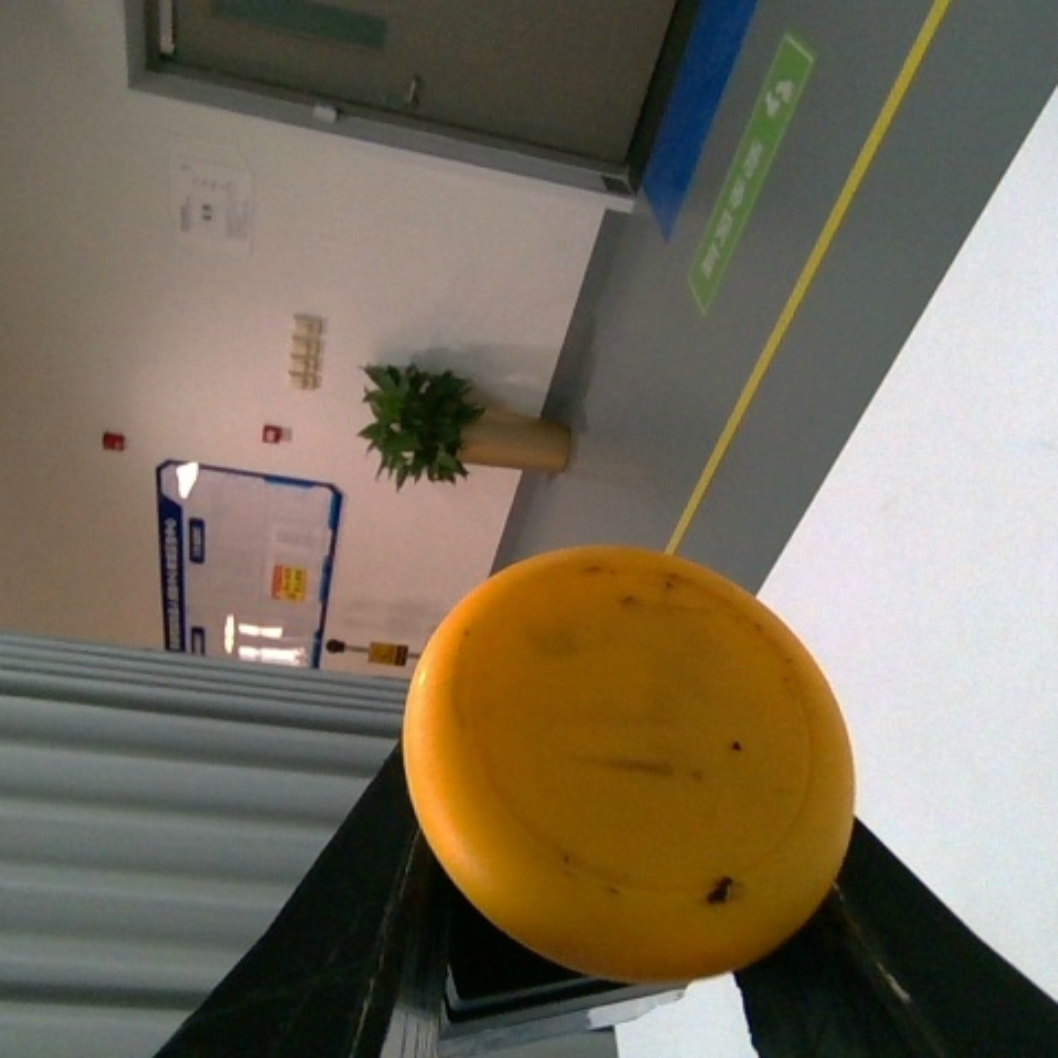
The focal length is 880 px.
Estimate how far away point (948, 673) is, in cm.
40.7
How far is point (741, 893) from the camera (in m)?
0.06
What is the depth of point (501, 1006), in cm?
8.6
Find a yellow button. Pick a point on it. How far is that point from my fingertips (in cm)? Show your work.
Where the fingertips would meet: at (558, 736), depth ≈ 10.0 cm
Yellow button: at (627, 748), depth ≈ 6.8 cm
Forward = object depth - fingertip depth = 6.8 - 10.0 = -3.2 cm
Right of the fingertips ≈ 0.3 cm
Down from the fingertips ≈ -0.6 cm
Total distance = sqrt(forward^2 + right^2 + down^2) = sqrt((-3.2)^2 + 0.3^2 + (-0.6)^2) = 3.3 cm
